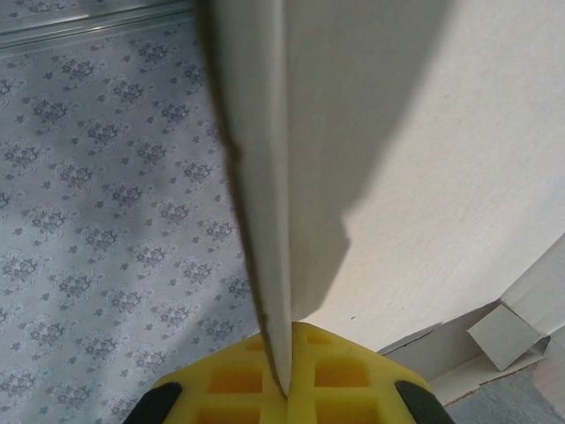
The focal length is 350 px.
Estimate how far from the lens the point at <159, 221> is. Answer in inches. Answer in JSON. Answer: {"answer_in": 24.4}
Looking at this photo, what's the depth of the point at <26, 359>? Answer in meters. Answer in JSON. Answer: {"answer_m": 0.556}
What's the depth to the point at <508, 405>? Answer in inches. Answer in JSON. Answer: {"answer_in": 6.4}
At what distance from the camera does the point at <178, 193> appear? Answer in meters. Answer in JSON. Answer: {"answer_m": 0.632}
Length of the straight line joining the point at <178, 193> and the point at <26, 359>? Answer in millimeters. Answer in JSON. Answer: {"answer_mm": 363}
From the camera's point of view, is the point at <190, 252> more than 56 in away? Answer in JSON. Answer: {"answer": false}
